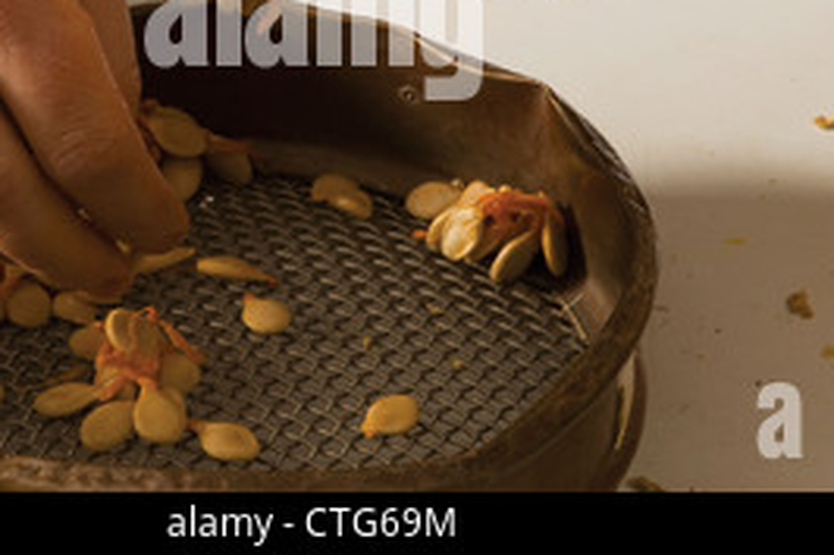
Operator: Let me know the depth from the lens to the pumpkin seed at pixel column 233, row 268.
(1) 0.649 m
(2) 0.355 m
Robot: (1)
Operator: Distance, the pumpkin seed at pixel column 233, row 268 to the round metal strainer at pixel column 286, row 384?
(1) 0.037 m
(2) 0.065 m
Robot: (1)
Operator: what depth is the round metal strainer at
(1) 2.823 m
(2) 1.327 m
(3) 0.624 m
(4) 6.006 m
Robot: (3)
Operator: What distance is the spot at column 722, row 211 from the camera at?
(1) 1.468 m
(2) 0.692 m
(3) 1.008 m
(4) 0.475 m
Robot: (2)
